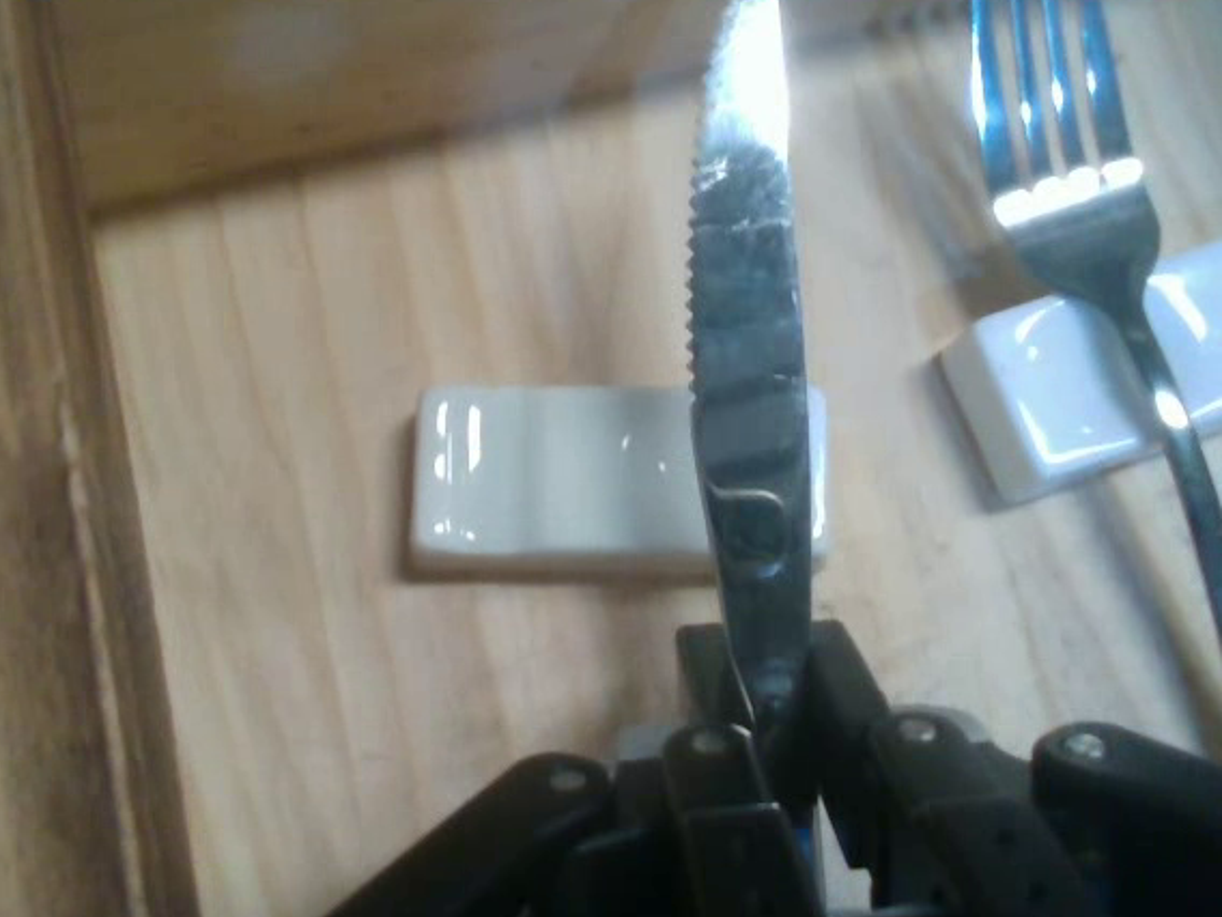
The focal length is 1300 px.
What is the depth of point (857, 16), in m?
0.267
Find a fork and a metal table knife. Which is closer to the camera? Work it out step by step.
Fork: at (1076, 214), depth ≈ 24.0 cm
Metal table knife: at (745, 302), depth ≈ 16.3 cm
Depths: 16.3 < 24.0
Closer: metal table knife
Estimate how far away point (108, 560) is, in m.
0.142
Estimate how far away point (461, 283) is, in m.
0.263
